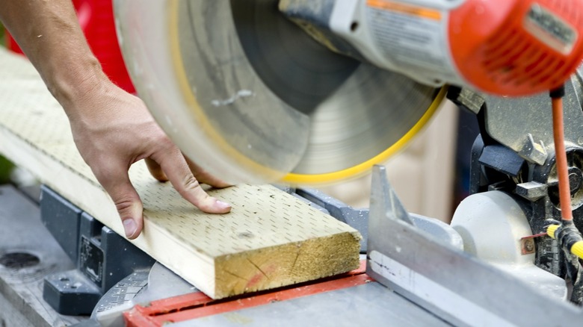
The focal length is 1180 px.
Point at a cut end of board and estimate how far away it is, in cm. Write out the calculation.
Pixel: (286, 265)
Endpoints: (217, 280), (359, 247)
Span in pixels = √((359 - 217)² + (280 - 247)²) = 146 px
Real span ≈ 12.5 cm
Distance from the camera = focal length × real span / span in pixels = 1180 × 12.5 / 146 = 101.0 cm
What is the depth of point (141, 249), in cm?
110.8
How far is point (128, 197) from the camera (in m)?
1.102
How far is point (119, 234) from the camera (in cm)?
112.4
